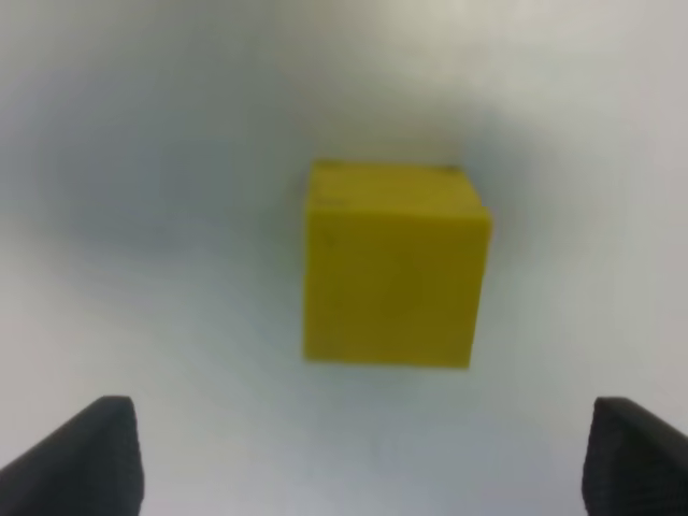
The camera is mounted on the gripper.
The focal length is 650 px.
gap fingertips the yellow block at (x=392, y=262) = 3.3 cm
